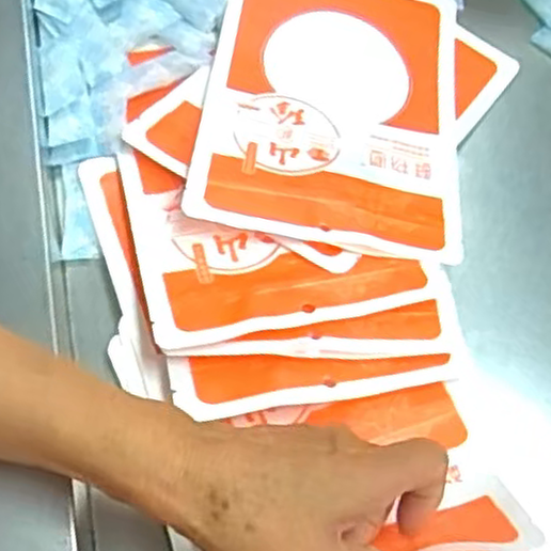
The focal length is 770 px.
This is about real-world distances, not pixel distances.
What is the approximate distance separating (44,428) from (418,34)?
1.326 feet

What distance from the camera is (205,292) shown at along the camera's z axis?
0.427 metres

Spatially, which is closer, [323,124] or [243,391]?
[243,391]

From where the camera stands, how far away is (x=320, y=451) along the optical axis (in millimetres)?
324

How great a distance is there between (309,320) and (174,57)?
0.715 ft

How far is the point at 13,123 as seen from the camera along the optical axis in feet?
1.395

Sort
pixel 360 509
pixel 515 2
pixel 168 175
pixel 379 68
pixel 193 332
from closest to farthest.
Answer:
pixel 360 509
pixel 193 332
pixel 168 175
pixel 379 68
pixel 515 2

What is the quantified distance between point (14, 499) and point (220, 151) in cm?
23.8

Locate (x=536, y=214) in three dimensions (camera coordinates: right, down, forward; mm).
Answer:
(173, -41, 512)

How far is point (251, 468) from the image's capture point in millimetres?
306

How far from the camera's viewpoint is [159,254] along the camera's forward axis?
1.450 ft

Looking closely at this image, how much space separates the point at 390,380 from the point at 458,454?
0.174 feet

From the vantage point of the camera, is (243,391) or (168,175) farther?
(168,175)

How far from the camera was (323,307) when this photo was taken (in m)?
0.424

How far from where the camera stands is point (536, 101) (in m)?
0.560

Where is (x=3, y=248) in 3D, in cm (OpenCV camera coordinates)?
(-13.6, -1.4, 38.7)

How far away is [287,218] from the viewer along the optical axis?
1.471ft

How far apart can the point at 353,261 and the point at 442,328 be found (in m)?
0.063

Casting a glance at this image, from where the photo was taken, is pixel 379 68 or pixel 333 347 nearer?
pixel 333 347

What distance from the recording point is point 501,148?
0.532 meters

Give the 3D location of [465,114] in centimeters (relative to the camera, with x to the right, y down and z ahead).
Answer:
(13.2, -11.2, 53.7)

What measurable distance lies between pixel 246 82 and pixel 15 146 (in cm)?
16.3

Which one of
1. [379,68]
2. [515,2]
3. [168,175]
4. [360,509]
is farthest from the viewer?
[515,2]
